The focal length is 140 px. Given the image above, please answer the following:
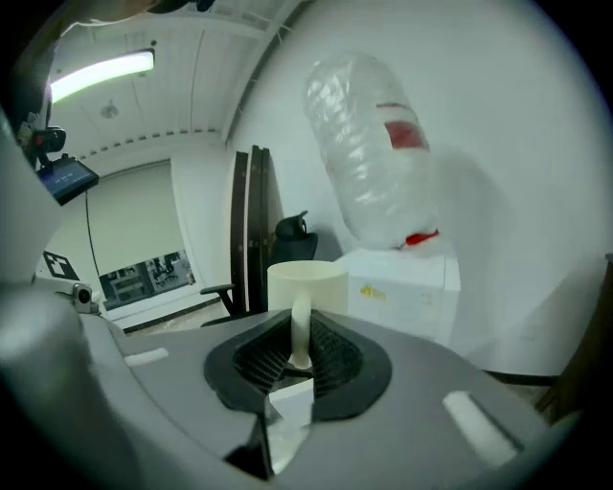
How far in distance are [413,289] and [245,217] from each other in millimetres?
1149

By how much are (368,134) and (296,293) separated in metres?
0.292

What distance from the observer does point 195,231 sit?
1.768 m

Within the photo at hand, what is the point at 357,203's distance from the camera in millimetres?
297

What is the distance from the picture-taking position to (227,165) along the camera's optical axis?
1.973 m

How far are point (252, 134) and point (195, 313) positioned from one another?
2547mm

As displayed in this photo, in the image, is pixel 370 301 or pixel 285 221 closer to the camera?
pixel 370 301

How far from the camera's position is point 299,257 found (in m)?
0.737

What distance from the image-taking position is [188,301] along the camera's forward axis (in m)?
1.723

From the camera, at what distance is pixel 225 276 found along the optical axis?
4.064ft

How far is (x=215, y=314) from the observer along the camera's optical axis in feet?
5.779

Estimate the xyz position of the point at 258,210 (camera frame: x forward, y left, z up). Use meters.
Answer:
(1.127, 0.396, 0.264)

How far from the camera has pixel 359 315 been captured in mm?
270

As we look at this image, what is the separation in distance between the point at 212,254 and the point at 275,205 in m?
1.362

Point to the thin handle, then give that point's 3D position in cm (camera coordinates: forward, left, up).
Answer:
(299, 325), at (9.7, 0.6, -6.1)

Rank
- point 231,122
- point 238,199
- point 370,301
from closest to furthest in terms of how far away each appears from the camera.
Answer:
point 370,301 → point 238,199 → point 231,122

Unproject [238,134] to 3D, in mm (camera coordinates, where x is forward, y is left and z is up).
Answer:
(1645, 969, 1523)

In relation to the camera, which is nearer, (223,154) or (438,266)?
(438,266)
